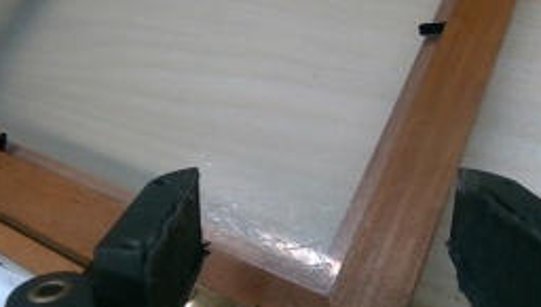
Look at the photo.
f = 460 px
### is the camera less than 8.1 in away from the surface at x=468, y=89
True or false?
True

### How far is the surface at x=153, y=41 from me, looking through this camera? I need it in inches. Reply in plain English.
The camera depth at the surface at x=153, y=41 is 8.9 in.

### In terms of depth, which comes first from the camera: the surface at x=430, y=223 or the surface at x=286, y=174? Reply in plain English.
Between the surface at x=430, y=223 and the surface at x=286, y=174, the one closer to the camera is the surface at x=430, y=223.

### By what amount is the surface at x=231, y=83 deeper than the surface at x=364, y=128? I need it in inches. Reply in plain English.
The extra depth of the surface at x=231, y=83 over the surface at x=364, y=128 is 1.1 in.

